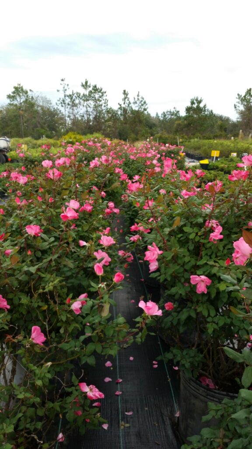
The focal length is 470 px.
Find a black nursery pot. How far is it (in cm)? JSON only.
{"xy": [197, 406], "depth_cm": 172.8}
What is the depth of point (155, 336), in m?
2.53
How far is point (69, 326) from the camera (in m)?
1.56
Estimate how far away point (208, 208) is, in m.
1.67
